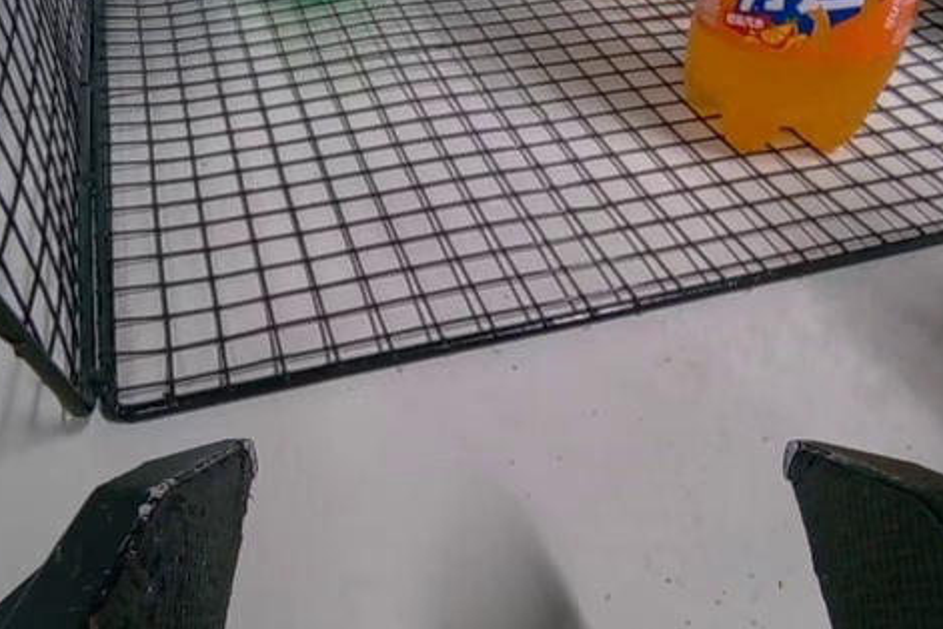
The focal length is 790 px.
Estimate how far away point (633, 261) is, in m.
0.208
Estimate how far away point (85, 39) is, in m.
0.293
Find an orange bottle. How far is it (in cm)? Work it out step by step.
Pixel: (803, 5)
Opposite edges: (691, 38), (905, 38)
Size in pixels = 905 - 691 = 214 px
Real size ~ 5.6 cm
Distance = focal length * real size / size in pixels = 790 * 5.6 / 214 = 20.7 cm
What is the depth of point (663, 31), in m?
0.297
